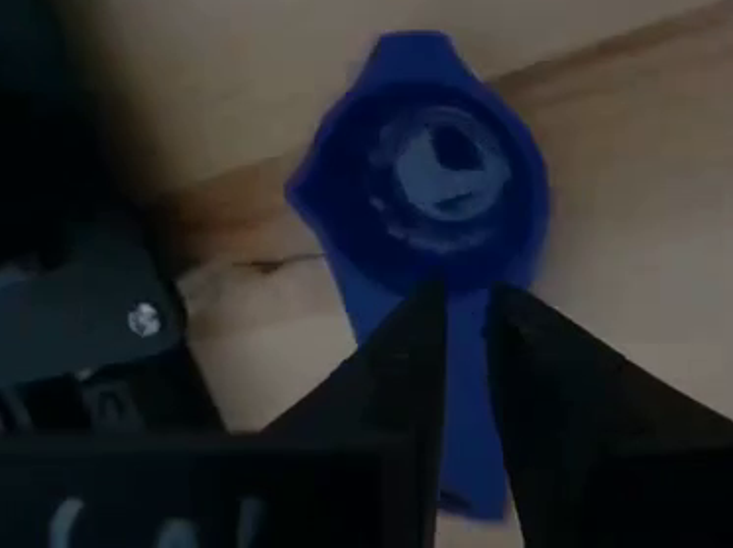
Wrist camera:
In the wrist camera's image, what's the vertical gap between the blue measuring cup @ (429, 183) and the gripper's pointing direction? Roughly is fine. Reply in plain English.
I'd say 1cm up.
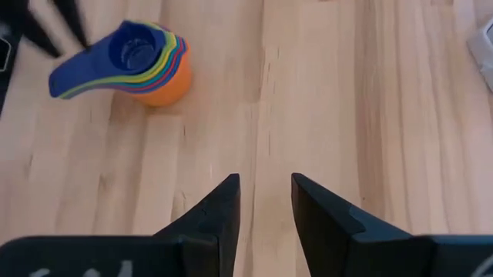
In the wrist camera's image, what's the vertical gap between the measuring cups @ (139, 63) and the gripper's pointing direction? Roughly is fine. Reply in plain English.
I'd say 4cm up.
